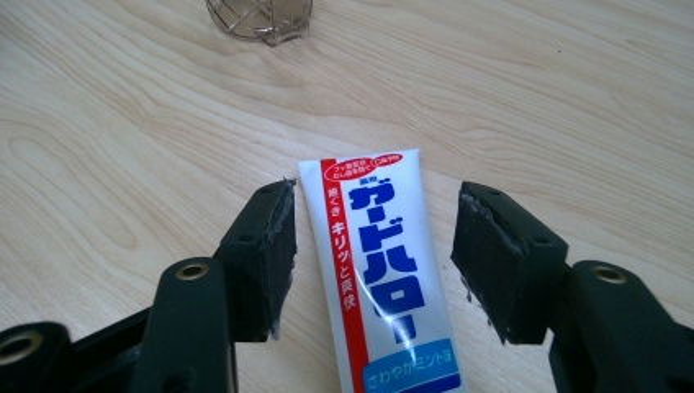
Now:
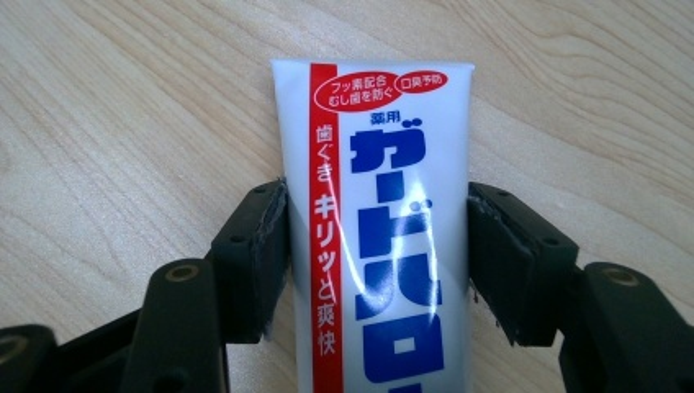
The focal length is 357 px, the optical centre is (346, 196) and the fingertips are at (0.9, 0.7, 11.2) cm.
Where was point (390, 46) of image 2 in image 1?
[367, 148]
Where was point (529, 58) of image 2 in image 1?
[455, 143]
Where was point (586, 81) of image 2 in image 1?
[496, 151]
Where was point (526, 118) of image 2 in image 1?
[462, 177]
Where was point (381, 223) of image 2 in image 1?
[374, 234]
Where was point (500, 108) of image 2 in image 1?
[444, 174]
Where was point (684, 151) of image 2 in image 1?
[573, 183]
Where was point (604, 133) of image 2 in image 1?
[516, 179]
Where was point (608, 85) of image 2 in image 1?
[510, 152]
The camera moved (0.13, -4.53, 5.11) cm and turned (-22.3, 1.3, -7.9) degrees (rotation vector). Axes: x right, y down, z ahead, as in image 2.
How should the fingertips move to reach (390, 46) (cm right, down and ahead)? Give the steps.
Match in image 1: (367, 148)
Lens distortion: small
Without the rotation = (367, 148) rotated by (22.3, -1.3, 7.9) degrees = (379, -6)
Disparity in y = -6 - 46 = -52 px
Pixels from centre = -6 - 196 = -202 px
Depth = (focal length * move down - pixels from centre * move ahead) / disparity = (357 * (-4.53) - (-202) * 5.11) / (-52) = (-1617.21 - (-1032.22)) / (-52) = -584.99 / (-52) = 11.2 cm
Right of the camera = (x - centre x) * depth / focal length = (390 - 346) * 11.2 / 357 = 1.4 cm
Down from the camera = (y - centre y) * depth / focal length = (46 - 196) * 11.2 / 357 = -4.7 cm
From the fingertips = (right, down, depth) - fingertips = (1.4, -4.7, 11.2) - (0.9, 0.7, 11.2) = (0.5, -5.4, 0.0) cm
If I closed now, would that point be between the fingertips? no
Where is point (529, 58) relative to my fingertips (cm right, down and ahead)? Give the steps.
Match in image 1: (455, 143)
Lens distortion: small
Without the rotation = (455, 143) rotated by (22.3, -1.3, 7.9) degrees = (478, 4)
Disparity in y = 4 - 58 = -54 px
Pixels from centre = 4 - 196 = -192 px
Depth = (focal length * move down - pixels from centre * move ahead) / disparity = (357 * (-4.53) - (-192) * 5.11) / (-54) = (-1617.21 - (-981.12)) / (-54) = -636.09 / (-54) = 11.8 cm
Right of the camera = (x - centre x) * depth / focal length = (529 - 346) * 11.8 / 357 = 6.0 cm
Down from the camera = (y - centre y) * depth / focal length = (58 - 196) * 11.8 / 357 = -4.6 cm
From the fingertips = (right, down, depth) - fingertips = (6.0, -4.6, 11.8) - (0.9, 0.7, 11.2) = (5.1, -5.3, 0.6) cm
If I closed now, would that point be between the fingertips? no
